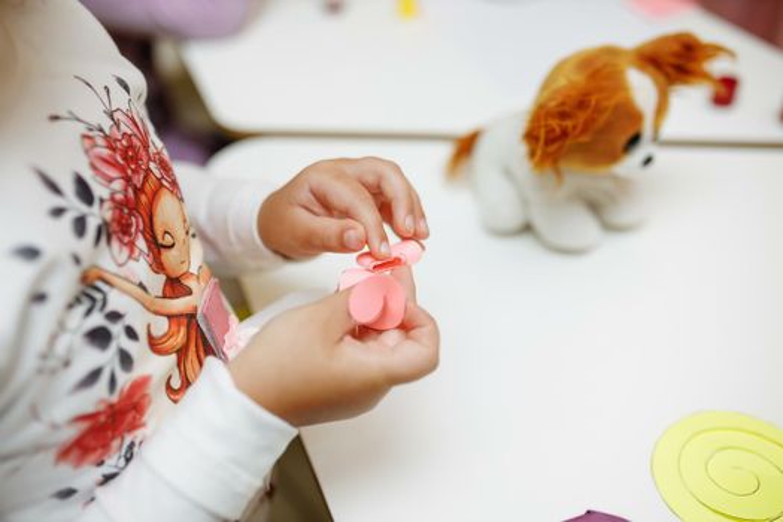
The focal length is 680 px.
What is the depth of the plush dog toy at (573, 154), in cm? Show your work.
Edges: (487, 228), (724, 46)
Actual span ≈ 23.8 cm
Span in pixels = √((724 - 487)² + (228 - 46)²) = 299 px
Depth = focal length × actual span / span in pixels = 680 × 23.8 / 299 = 54.1 cm
